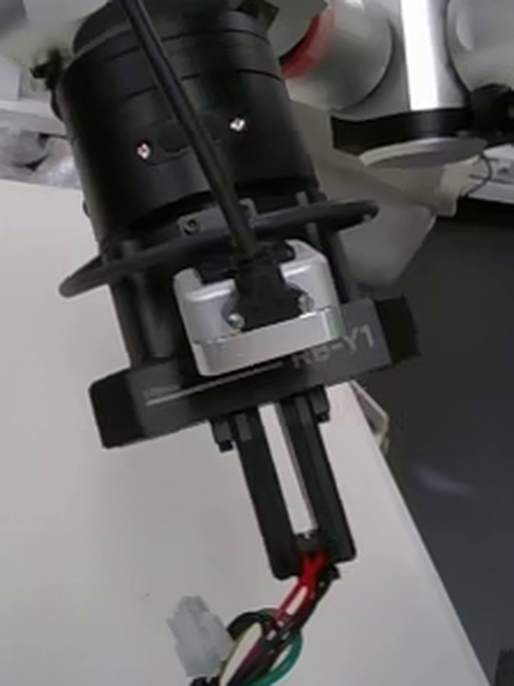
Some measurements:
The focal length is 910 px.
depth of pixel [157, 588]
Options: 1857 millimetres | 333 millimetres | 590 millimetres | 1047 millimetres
590 millimetres
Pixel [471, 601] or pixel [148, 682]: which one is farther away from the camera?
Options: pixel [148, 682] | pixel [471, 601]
pixel [471, 601]
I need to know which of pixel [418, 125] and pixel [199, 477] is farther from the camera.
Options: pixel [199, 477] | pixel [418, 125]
pixel [199, 477]
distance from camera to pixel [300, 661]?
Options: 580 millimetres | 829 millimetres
580 millimetres
